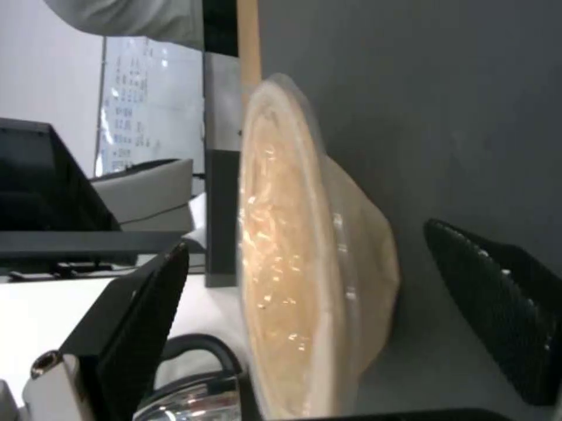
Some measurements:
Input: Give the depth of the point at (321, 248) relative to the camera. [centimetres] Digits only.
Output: 10.0
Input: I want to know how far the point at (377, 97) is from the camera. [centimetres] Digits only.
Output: 17.1
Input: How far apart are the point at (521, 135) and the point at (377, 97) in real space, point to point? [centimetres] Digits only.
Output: 8.7
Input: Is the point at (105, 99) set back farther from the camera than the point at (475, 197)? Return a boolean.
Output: True
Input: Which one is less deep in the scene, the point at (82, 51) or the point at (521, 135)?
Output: point at (521, 135)
